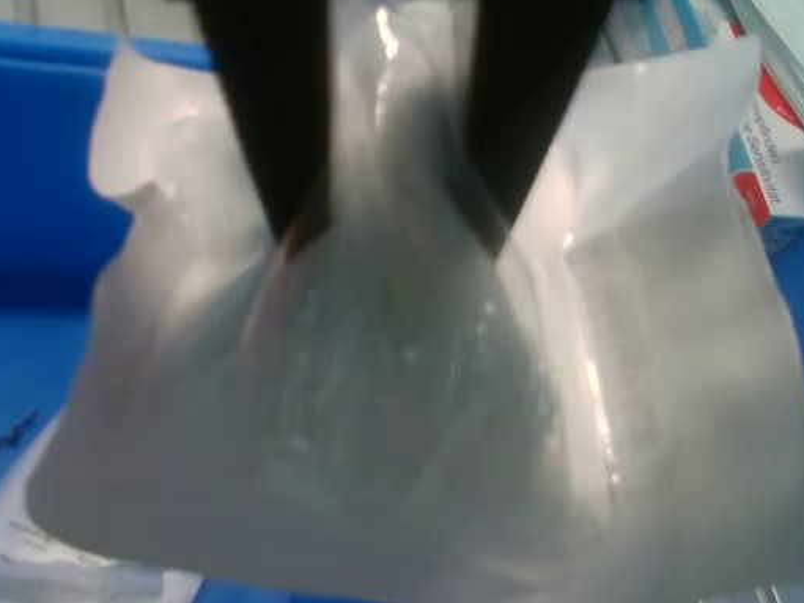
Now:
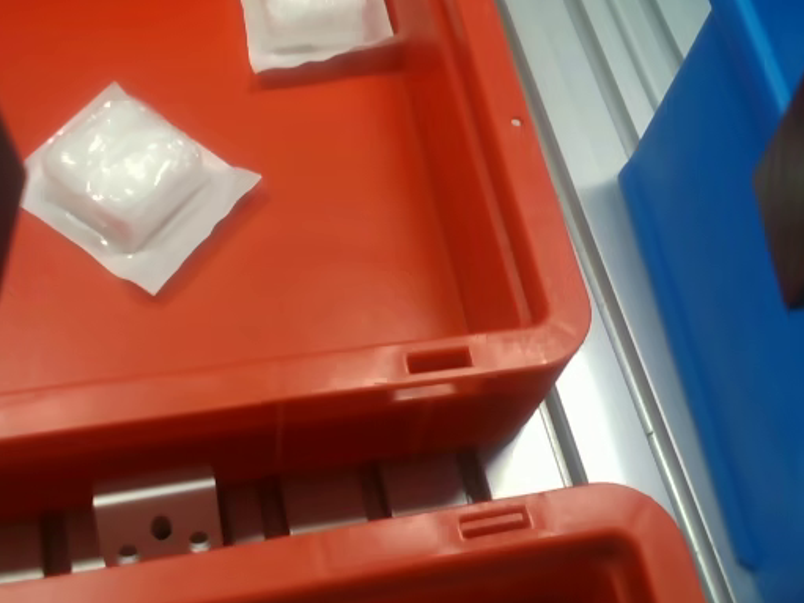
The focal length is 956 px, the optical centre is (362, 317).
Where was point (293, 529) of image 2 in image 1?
out of view
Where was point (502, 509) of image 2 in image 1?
out of view
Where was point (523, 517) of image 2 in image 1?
out of view
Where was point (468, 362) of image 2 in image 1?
out of view
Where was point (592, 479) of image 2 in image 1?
out of view
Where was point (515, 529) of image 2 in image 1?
out of view
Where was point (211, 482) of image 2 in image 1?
out of view
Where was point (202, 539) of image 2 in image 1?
out of view
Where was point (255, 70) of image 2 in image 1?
out of view
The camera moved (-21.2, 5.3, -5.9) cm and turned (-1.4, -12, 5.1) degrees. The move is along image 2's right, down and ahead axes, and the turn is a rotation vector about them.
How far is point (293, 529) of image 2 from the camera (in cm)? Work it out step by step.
Match in image 1: out of view, so can't triangulate
Depth ≈ 36.2 cm
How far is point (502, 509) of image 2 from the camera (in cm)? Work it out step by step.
Match in image 1: out of view, so can't triangulate
Depth ≈ 29.1 cm
